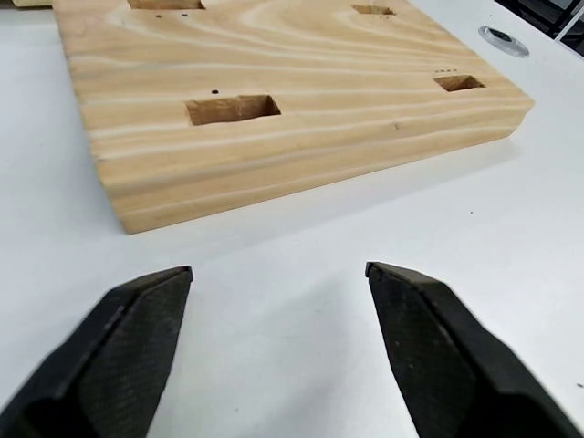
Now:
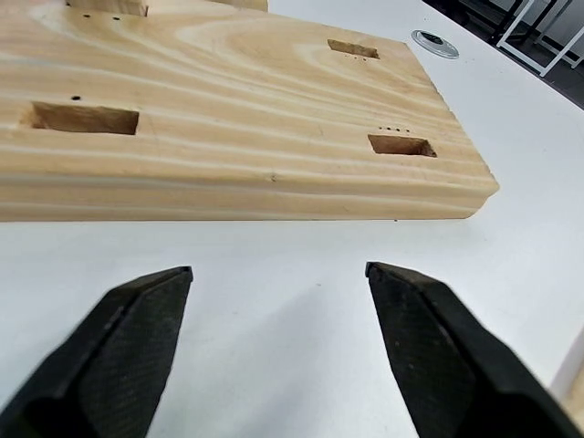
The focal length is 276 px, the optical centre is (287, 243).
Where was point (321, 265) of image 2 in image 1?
hidden
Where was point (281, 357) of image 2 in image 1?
[358, 370]
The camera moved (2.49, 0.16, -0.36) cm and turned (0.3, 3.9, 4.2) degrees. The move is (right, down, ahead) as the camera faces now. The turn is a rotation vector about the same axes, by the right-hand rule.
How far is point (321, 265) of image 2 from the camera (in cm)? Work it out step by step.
Same point in image 1: hidden, so can't triangulate
Estimated depth ≈ 13.2 cm
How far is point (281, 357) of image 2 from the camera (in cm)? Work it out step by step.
Same point in image 1: (358, 370)
Lens distortion: small
Corrected for the turn = (358, 370) rotated by (-0.3, -3.9, -4.2) degrees = (347, 365)
Disparity in x = 347 - 281 = 66 px
Pixels from centre = 347 - 287 = 60 px
Depth = (focal length × move right - pixels from centre × move ahead) / disparity = (276 × 2.49 - 60 × (-0.36)) / 66 = (687.24 - (-21.6)) / 66 = 708.84 / 66 = 10.7 cm
